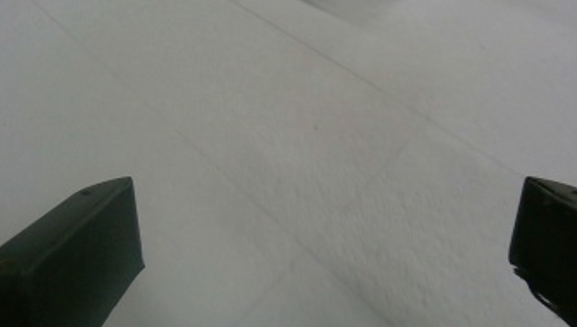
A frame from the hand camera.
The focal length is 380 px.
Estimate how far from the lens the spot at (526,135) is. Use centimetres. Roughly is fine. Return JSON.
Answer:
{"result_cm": 19}
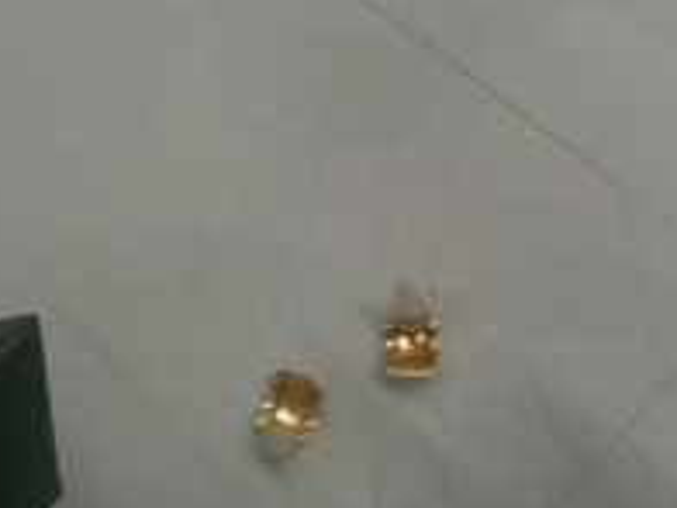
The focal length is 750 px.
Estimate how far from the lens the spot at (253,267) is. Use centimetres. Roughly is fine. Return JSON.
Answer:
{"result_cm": 14}
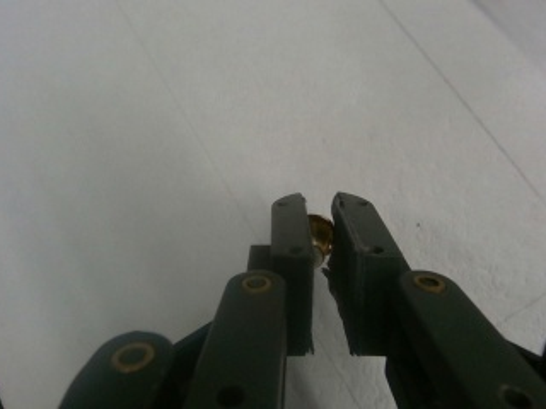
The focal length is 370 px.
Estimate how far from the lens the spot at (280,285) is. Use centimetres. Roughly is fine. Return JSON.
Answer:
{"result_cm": 7}
